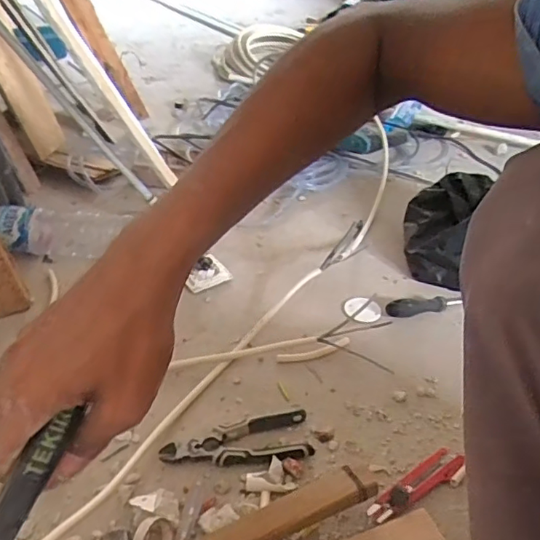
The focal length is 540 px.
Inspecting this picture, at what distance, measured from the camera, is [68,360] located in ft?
0.87

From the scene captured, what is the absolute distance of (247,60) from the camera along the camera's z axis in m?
1.72

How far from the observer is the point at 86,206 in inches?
44.55

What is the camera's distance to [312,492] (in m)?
0.59

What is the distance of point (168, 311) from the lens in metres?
0.28

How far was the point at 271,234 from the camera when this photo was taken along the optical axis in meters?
1.03

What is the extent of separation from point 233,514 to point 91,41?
43.39 inches

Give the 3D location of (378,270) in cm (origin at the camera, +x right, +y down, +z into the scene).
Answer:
(19.7, 0.1, 97.8)

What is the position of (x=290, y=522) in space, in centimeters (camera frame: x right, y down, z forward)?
(2.1, 26.3, 56.2)

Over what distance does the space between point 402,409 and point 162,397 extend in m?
0.33

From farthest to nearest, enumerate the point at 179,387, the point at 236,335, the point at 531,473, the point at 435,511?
the point at 236,335
the point at 179,387
the point at 435,511
the point at 531,473

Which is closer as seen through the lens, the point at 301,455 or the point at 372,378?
the point at 301,455

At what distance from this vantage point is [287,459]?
65.4 centimetres

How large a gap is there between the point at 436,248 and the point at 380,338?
0.21 metres

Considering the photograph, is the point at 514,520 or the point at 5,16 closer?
the point at 514,520

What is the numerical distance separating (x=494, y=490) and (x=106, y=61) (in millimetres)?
1248

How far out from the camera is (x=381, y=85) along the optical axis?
0.35m

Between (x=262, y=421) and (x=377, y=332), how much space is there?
0.25 metres

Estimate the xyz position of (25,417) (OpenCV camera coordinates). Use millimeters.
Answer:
(-121, 73, 266)

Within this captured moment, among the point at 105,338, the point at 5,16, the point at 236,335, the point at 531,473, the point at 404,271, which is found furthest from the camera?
the point at 5,16

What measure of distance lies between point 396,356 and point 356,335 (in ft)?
0.22

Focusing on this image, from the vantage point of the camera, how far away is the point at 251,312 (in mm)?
870
